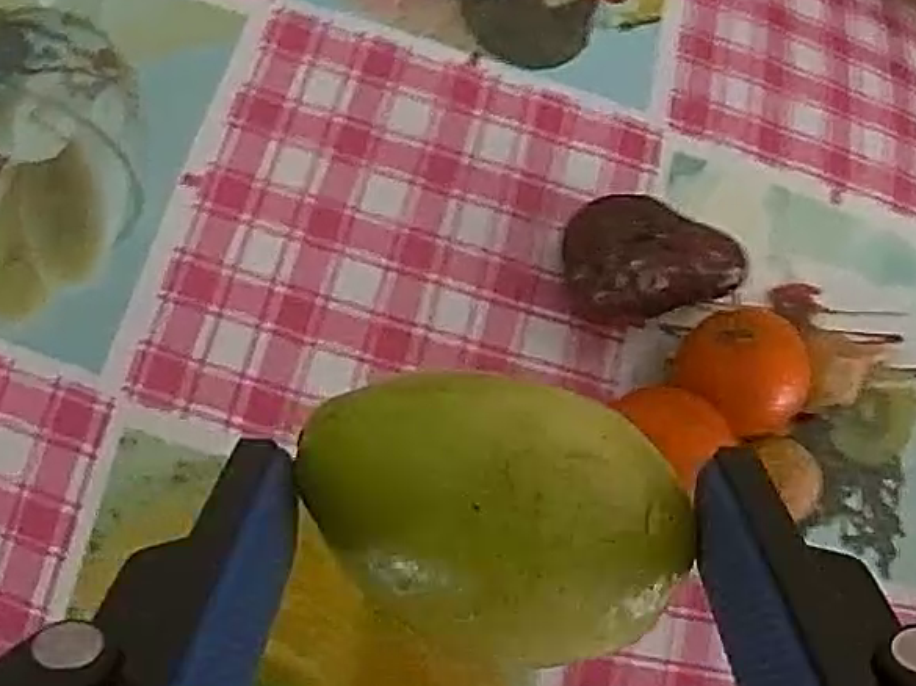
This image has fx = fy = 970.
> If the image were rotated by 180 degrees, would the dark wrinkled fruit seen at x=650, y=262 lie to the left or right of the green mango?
Left.
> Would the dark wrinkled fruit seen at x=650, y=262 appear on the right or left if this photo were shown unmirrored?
Right.
